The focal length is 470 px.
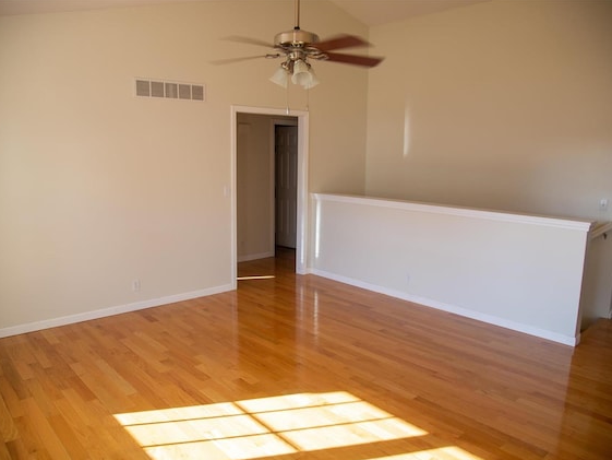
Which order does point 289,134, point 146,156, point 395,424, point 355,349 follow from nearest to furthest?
point 395,424 < point 355,349 < point 146,156 < point 289,134

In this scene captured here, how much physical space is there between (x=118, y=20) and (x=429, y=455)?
4.38 meters

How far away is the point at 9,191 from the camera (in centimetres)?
392

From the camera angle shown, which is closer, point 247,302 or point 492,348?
point 492,348

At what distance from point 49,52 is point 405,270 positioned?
4.07m

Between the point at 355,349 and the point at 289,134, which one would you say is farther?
the point at 289,134

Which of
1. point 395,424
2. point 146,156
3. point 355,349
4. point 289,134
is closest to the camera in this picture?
point 395,424

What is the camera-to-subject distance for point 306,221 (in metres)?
6.27

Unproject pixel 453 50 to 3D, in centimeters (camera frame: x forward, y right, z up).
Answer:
(579, 182, 221)

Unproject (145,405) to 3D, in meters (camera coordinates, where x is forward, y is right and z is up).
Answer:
(3.00, -1.04, -1.14)

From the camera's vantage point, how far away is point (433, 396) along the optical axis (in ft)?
10.4

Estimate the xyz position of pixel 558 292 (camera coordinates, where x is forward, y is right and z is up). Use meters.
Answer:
(4.10, 2.20, -0.54)

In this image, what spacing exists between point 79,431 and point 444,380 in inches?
95.6

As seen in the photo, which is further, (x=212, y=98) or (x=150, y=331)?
(x=212, y=98)

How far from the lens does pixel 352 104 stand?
6.55 metres

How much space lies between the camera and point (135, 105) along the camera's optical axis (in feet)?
14.9

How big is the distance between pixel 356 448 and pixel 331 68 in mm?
4900

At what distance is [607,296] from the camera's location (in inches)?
189

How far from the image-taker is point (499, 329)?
4404mm

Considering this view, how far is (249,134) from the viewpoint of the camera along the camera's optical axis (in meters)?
6.92

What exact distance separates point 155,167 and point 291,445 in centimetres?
319

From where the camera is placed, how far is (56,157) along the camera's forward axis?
4143 millimetres

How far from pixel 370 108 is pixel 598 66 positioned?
2861 millimetres
